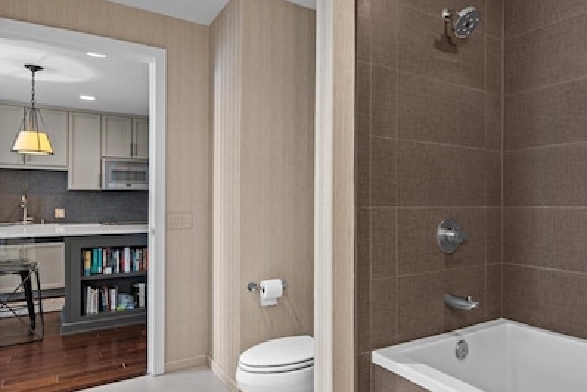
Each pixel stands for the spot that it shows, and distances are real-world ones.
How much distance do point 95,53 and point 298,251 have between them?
5.81ft

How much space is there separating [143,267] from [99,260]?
0.41 metres

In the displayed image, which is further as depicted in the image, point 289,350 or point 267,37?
point 267,37

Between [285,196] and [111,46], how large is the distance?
1.42 m

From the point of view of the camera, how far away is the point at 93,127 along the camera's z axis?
651 centimetres

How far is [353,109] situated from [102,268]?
11.9 feet

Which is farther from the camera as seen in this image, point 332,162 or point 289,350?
point 289,350

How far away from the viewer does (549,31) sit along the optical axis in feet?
6.81

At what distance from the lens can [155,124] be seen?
3177 millimetres

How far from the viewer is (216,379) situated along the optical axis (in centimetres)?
308

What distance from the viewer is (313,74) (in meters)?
3.02

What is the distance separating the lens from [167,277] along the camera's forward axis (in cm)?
323

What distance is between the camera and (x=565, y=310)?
79.3 inches

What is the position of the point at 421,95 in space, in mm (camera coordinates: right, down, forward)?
(567, -446, 2019)

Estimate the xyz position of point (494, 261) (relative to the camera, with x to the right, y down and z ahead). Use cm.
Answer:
(103, 34, 229)

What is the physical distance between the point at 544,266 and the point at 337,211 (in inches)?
43.1

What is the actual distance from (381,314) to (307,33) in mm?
1894

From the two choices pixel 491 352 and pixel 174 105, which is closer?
pixel 491 352

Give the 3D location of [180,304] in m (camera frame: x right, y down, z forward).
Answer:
(-0.73, 0.72, 3.27)

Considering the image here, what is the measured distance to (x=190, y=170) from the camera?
3.30 m

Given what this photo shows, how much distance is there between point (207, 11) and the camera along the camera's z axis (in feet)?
10.4

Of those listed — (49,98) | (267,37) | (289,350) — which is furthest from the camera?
(49,98)

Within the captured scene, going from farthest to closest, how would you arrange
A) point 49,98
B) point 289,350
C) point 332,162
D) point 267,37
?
point 49,98
point 267,37
point 289,350
point 332,162
